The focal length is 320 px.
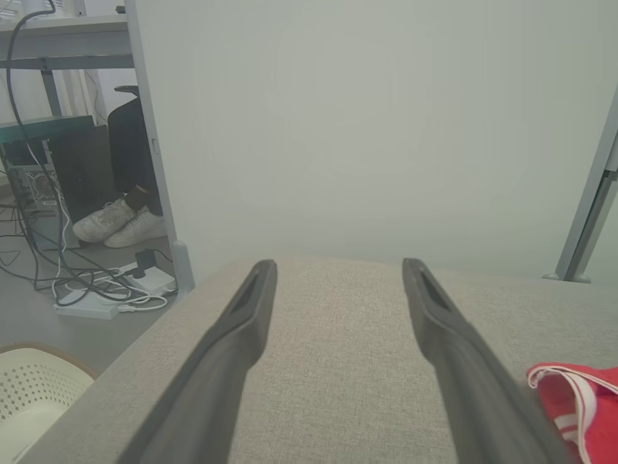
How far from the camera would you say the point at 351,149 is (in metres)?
0.693

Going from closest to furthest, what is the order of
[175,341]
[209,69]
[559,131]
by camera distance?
[175,341]
[559,131]
[209,69]

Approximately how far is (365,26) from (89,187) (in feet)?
4.059

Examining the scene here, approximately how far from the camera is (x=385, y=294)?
0.395m

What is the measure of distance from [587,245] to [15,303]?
1.714 metres

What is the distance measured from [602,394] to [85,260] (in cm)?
156.8

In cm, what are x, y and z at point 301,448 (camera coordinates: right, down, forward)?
(-0.6, 15.7, 22.0)

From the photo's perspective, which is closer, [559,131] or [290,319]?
[290,319]

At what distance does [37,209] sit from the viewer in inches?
46.59

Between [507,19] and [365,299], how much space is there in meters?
0.580

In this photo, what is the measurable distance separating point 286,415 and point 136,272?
1137mm

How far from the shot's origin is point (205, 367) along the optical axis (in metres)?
0.069

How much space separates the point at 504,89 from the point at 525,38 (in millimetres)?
92

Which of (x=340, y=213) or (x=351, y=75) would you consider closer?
(x=351, y=75)

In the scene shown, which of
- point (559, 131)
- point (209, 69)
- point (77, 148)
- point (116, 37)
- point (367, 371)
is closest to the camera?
point (367, 371)

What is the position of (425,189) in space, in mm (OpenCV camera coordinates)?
(259, -96, 683)

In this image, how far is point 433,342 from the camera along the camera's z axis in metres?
0.075

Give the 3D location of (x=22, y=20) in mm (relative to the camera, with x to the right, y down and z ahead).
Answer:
(-663, -490, 774)

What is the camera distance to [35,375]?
694 millimetres

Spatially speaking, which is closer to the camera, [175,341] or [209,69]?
[175,341]

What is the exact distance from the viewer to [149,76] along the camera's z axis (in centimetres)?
74.3

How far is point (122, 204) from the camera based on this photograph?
1.457m

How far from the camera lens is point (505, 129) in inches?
23.77
